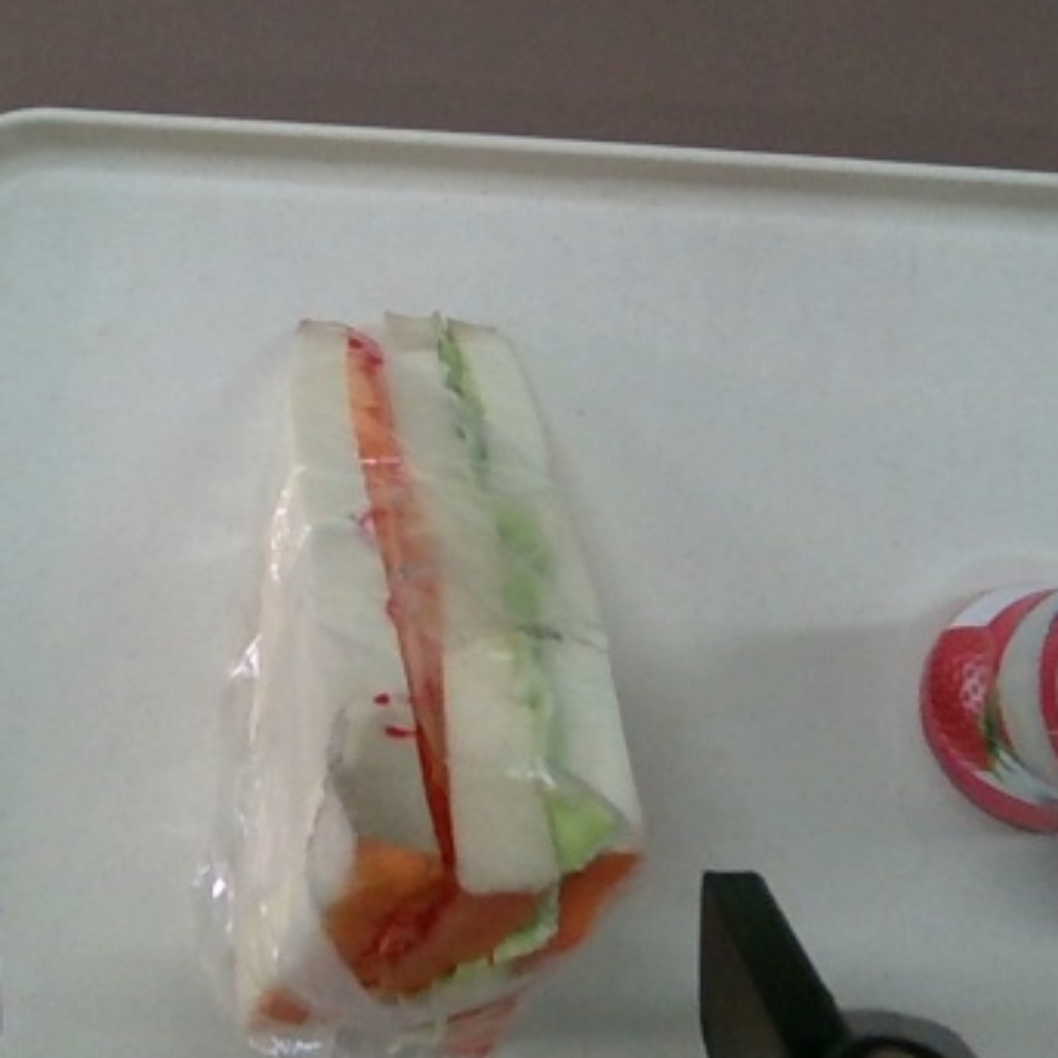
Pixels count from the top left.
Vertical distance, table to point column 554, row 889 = 0.099 m
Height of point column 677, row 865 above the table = 0.000 m
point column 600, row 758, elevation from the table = 0.096 m
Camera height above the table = 0.263 m
